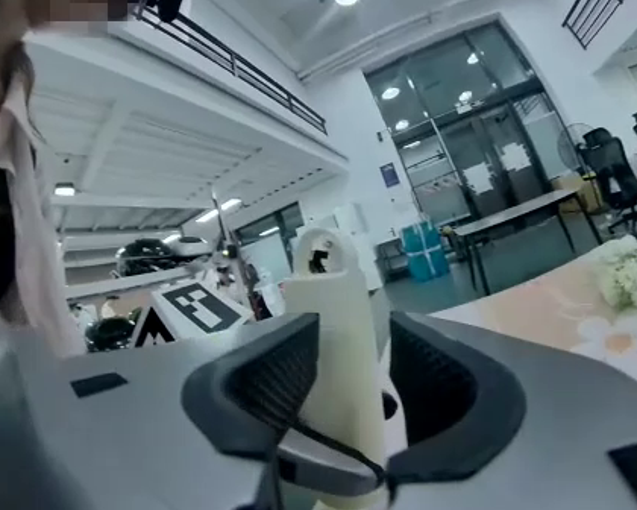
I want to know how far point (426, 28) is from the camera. 9.5 ft
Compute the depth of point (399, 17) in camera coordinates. 9.3 ft
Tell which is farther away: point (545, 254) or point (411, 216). Point (411, 216)
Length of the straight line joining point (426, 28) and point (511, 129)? 9.3 ft
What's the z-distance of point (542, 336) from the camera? 1.0 ft
